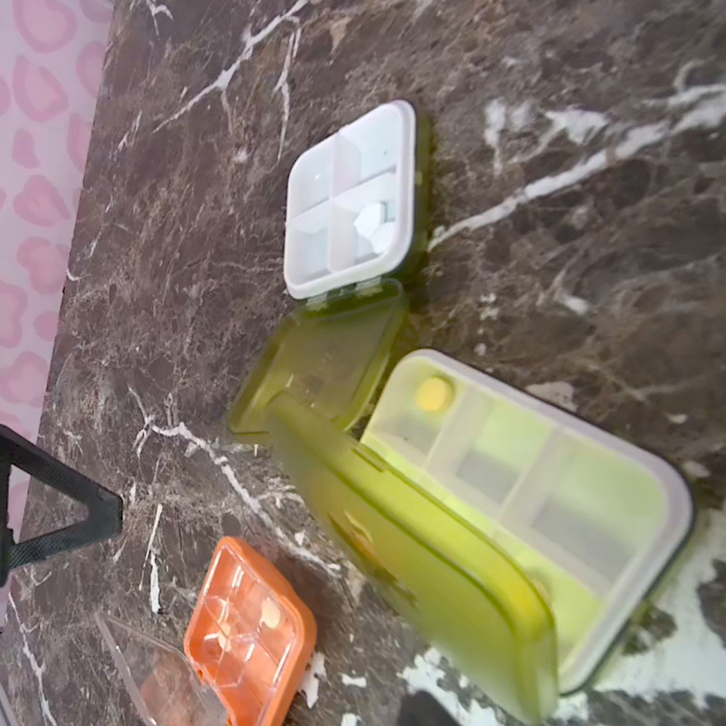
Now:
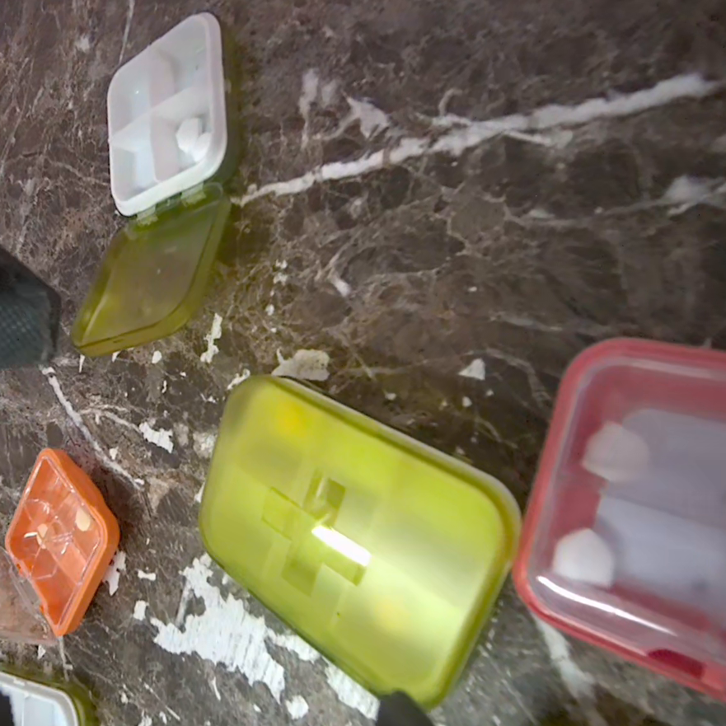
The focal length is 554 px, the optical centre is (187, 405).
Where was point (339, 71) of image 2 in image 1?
[530, 91]
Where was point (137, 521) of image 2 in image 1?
[335, 614]
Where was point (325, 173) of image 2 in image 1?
[530, 193]
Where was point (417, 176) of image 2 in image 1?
[660, 163]
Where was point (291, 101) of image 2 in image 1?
[475, 137]
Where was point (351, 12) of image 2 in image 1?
[535, 35]
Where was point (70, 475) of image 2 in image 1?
[254, 563]
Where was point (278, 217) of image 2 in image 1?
[477, 251]
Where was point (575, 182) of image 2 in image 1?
out of view
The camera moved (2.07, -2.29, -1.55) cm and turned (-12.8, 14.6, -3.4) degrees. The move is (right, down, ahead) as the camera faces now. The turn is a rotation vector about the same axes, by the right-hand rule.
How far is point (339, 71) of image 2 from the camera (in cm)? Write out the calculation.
Match in image 1: (530, 91)
Lens distortion: small, but non-square pixels can throw off triangulation
Depth: about 20.6 cm
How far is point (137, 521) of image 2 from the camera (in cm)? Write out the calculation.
Match in image 1: (335, 614)
Lens distortion: small, but non-square pixels can throw off triangulation
Depth: about 26.4 cm
